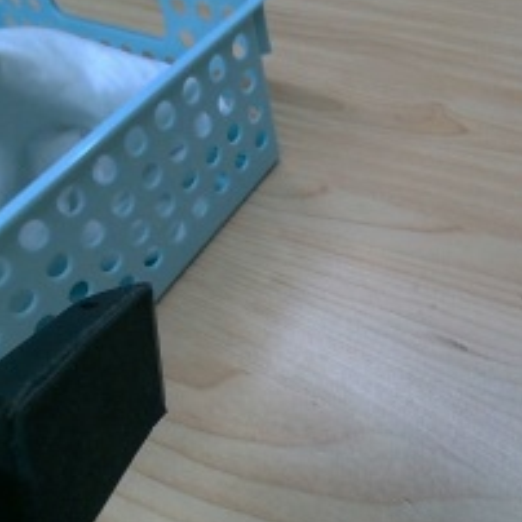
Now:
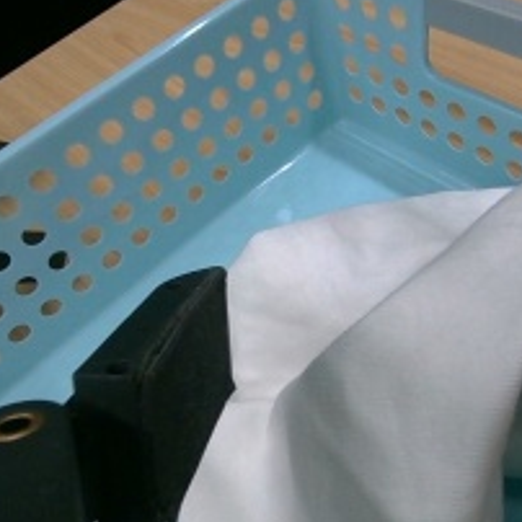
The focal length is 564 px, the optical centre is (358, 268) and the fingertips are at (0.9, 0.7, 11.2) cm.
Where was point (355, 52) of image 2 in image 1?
[6, 9]
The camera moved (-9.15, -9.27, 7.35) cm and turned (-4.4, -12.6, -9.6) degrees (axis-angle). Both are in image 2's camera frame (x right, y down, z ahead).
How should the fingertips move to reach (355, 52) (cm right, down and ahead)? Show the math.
In image 1: (6, 9)
Lens distortion: small
Corrected for the turn = (6, 9) rotated by (4.4, 12.6, 9.6) degrees = (196, -60)
Disparity in x = 196 − 355 = -159 px
Pixels from centre = 196 − 358 = -162 px
Depth = (focal length × move right − pixels from centre × move ahead) ÷ disparity = (564 × (-9.15) − (-162) × 7.35) ÷ (-159) = (-5160.6 − (-1190.7)) ÷ (-159) = -3969.9 ÷ (-159) = 25.0 cm
Right of the camera = (x − centre x) × depth ÷ focal length = (355 − 358) × 25.0 ÷ 564 = -0.1 cm
Down from the camera = (y − centre y) × depth ÷ focal length = (52 − 268) × 25.0 ÷ 564 = -9.6 cm
From the fingertips = (right, down, depth) − fingertips = (-0.1, -9.6, 25.0) − (0.9, 0.7, 11.2) = (-1.0, -10.3, 13.8) cm
Would closing now pinch that exact spot? no
